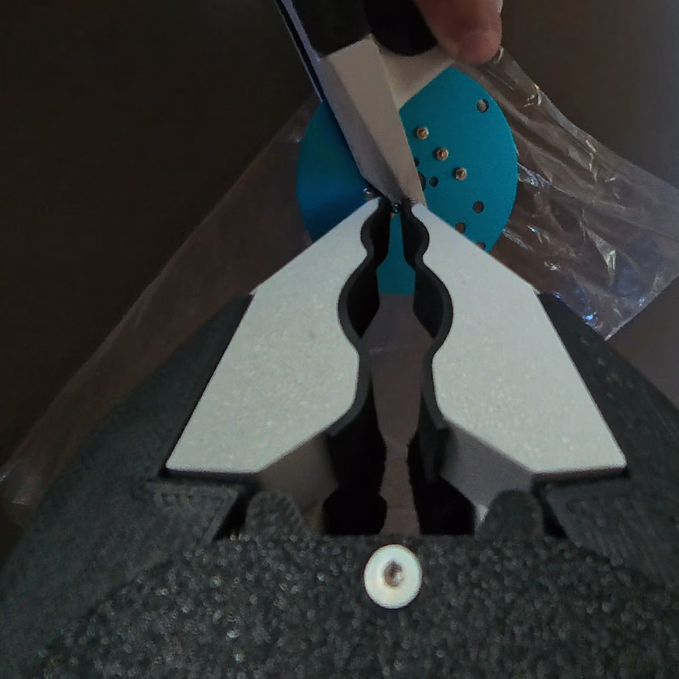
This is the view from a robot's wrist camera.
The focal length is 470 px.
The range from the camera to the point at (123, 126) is 0.196 m.
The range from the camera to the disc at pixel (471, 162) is 0.150 m.
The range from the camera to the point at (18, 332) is 0.223 m.
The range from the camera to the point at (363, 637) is 0.051 m.
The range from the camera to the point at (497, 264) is 0.099 m.
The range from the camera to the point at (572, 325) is 0.083 m.
